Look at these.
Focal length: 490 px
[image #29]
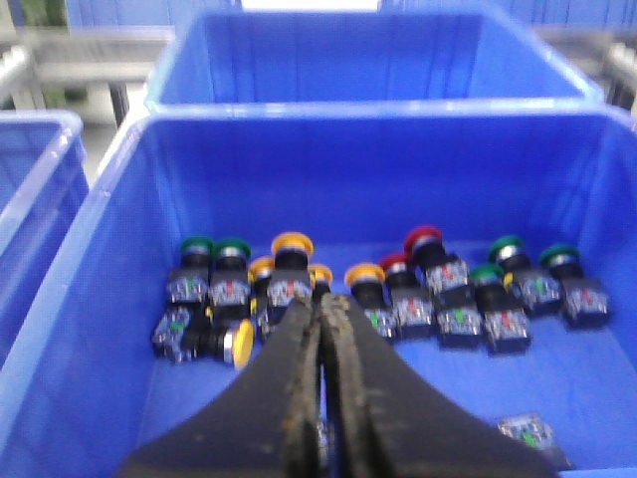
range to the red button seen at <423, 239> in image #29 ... 45cm
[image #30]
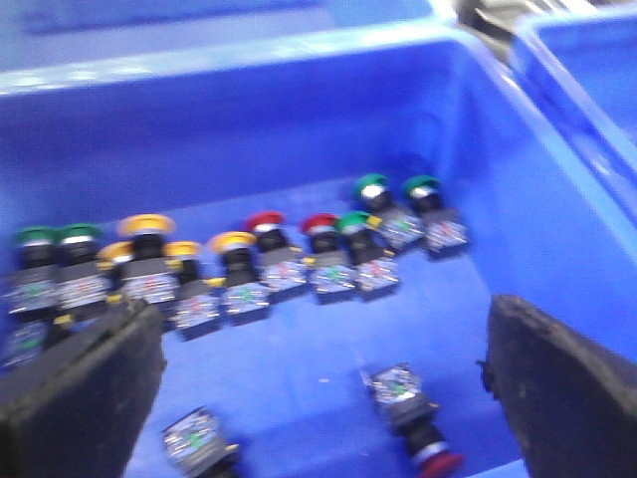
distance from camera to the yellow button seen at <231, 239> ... 43cm
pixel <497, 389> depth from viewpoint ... 10cm
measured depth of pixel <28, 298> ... 38cm
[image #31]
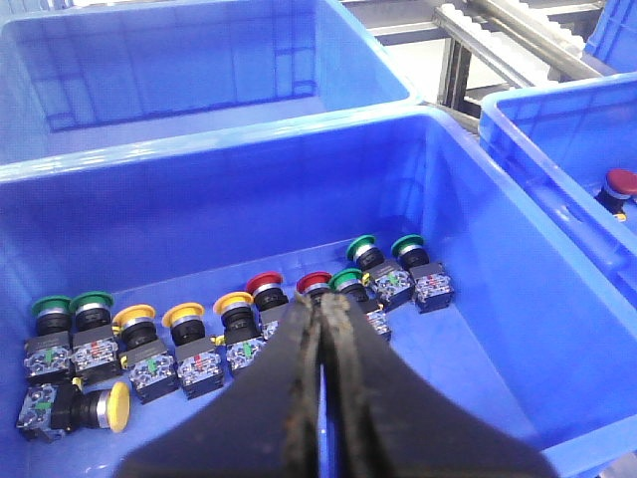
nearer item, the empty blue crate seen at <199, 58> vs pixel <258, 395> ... pixel <258, 395>
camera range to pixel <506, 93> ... 50cm
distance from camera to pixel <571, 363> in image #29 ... 41cm
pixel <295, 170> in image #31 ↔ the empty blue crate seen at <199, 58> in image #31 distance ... 33cm
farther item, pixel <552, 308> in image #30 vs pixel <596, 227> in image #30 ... pixel <552, 308> in image #30
